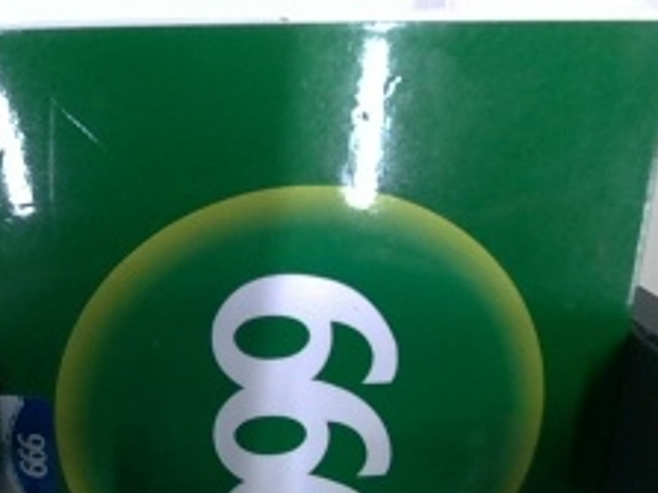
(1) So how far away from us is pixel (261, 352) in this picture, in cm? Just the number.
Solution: 7.2
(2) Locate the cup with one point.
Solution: Not in frame
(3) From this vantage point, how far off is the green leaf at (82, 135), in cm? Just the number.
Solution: Green leaf not visible
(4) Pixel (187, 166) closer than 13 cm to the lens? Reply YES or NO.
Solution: YES
